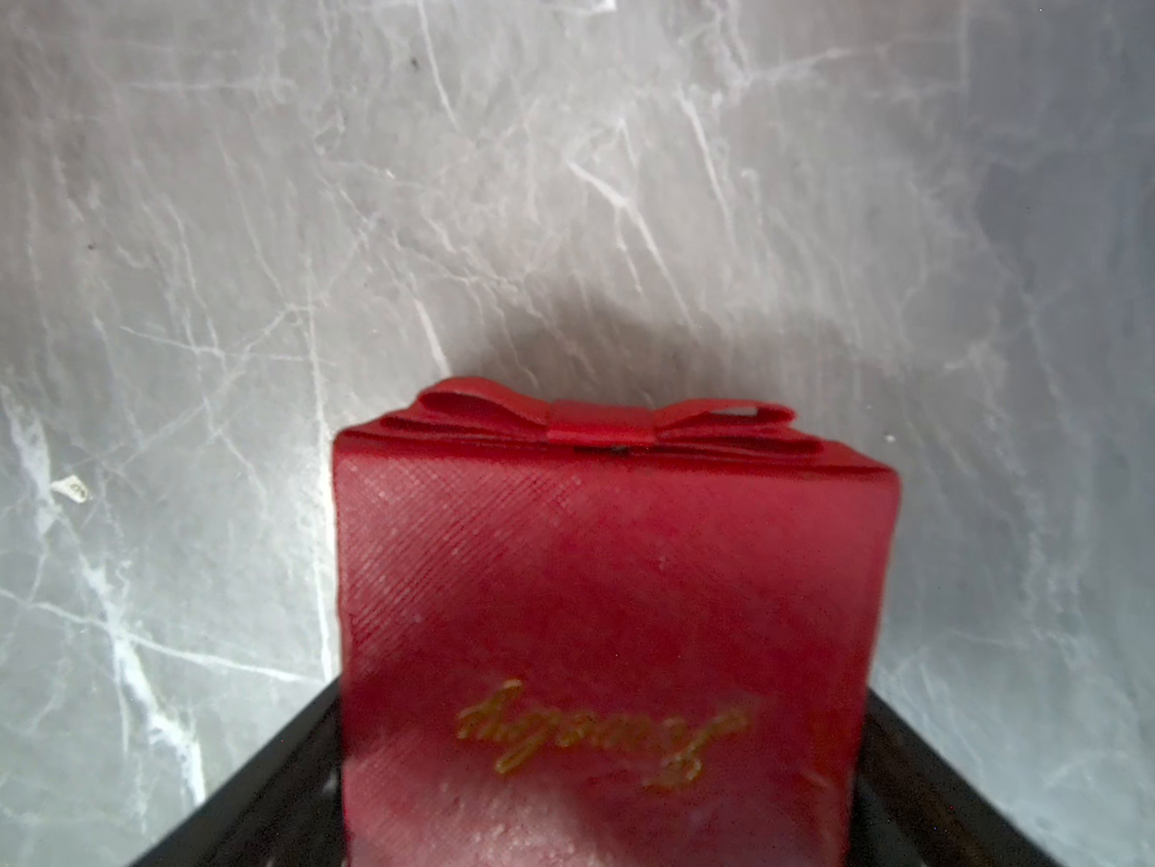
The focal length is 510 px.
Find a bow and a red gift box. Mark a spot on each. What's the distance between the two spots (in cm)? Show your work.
Bow: pixel (522, 417), depth ~ 7.6 cm
Red gift box: pixel (612, 577), depth ~ 7.3 cm
Gap in the image plane ~ 2.5 cm
Depth gap = 7.6 - 7.3 = 0.3 cm
Straight-line distance = sqrt(gap in the image plane**2 + depth gap**2) = sqrt(2.5**2 + 0.3**2) = 2.5 cm
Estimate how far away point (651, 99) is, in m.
0.099
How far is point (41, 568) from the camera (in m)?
0.119
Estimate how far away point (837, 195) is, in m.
0.101
